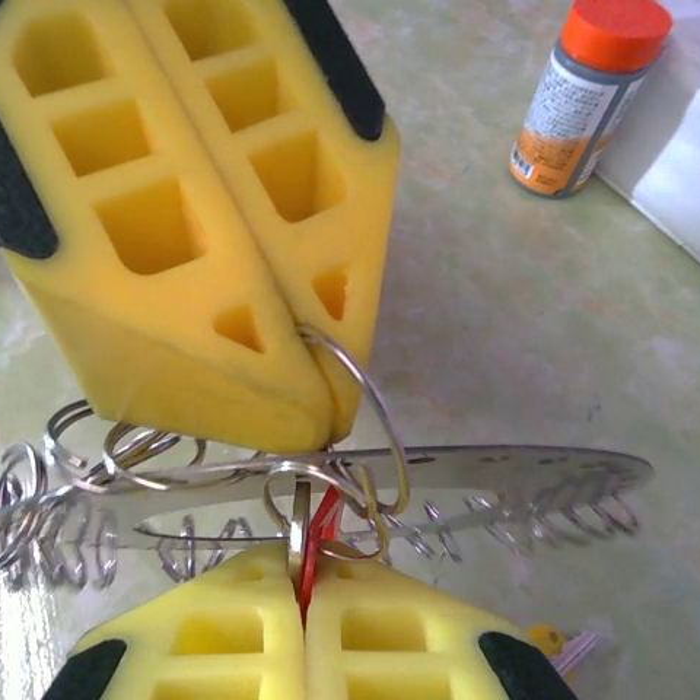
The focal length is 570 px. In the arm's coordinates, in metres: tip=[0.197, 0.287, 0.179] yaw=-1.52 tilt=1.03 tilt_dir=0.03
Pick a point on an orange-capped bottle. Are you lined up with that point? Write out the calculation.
Orange-capped bottle: pixel (610, 44)
Spot straight below the gripper: (292, 671)
Gap right in the image: about 0.168 m
Gap up in the image: about 0.271 m
Image right, in the arm's axes = (cos(yaw), sin(yaw)) = (cos(-1.52), sin(-1.52)) = (0.051, -0.999)
Image up, in the arm's axes = (-sin(yaw), cos(yaw)) = (0.999, 0.051)
Move = gap right * image right + gap up * image up = 0.168 * (0.051, -0.999) + 0.271 * (0.999, 0.051) = (0.279, -0.154) m
Goal = tip + move = (0.197, 0.287) + (0.279, -0.154) = (0.476, 0.133) m
Distance to move = sqrt(0.279^2 + (-0.154)^2) = 0.319 m
Lined up (within 0.02 m)? 0.319 >= 0.02, so no
